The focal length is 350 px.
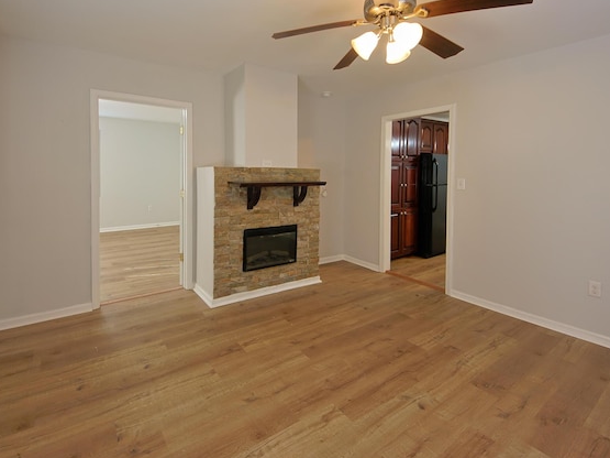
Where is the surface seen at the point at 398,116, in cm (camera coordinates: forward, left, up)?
(444, -116, 141)

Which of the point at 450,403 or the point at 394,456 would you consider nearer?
the point at 394,456

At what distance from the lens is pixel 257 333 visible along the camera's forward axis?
2.96 metres

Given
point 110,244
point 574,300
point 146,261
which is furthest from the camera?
point 110,244

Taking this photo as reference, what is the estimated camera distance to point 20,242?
9.65 ft

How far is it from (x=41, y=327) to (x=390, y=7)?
140 inches

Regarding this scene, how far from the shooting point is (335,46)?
10.1 feet

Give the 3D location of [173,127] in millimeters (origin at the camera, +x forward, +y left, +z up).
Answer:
(8367, 3200, 2459)

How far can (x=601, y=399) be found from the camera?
2.19 meters

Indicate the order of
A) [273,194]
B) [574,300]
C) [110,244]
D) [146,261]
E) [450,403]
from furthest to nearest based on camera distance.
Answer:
[110,244], [146,261], [273,194], [574,300], [450,403]

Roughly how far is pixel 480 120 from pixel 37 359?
4.37 metres

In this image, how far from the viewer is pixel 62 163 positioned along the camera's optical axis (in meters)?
3.10

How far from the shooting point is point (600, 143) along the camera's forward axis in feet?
9.37

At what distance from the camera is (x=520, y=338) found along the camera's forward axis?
2.97 meters

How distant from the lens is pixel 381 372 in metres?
2.40

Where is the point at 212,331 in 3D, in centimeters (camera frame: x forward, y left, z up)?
(296, 79, -88)

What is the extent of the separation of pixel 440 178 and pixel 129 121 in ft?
21.9

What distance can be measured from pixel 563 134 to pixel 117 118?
7.95 meters

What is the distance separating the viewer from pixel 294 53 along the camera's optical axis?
3.24 meters

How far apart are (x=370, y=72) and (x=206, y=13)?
1965 millimetres

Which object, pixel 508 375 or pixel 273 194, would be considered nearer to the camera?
pixel 508 375

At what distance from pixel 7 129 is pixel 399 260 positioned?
16.3 feet

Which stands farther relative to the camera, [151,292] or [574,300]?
[151,292]
